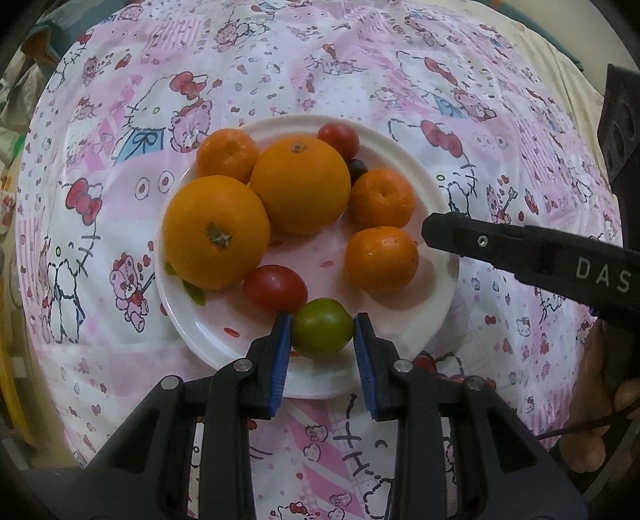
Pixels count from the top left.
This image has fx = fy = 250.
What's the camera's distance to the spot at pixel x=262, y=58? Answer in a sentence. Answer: It's 19.9 centimetres away.
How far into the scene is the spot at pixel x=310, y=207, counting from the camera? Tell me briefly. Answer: 13.6 centimetres.
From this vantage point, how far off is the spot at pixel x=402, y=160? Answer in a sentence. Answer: It's roughly 17.3 centimetres from the lens.
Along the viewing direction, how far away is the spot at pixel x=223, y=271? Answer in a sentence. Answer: I'd say 11.4 centimetres.
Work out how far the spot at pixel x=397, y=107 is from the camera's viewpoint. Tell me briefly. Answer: About 20.2 centimetres from the camera.
